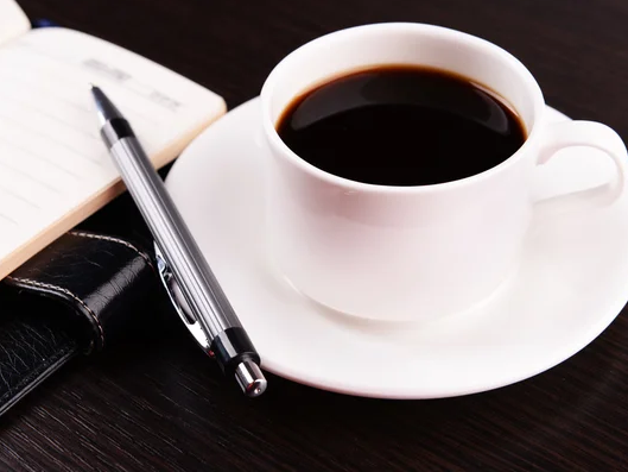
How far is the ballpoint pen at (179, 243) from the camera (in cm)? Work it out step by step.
Edges: (91, 93), (259, 396)
True size across the view ≈ 10.6 cm
Size in the image = √((259 - 91)² + (396 - 93)²) = 346 px
Focal length ≈ 1630 px
Depth = focal length × true size / size in the image = 1630 × 10.6 / 346 = 49.9 cm
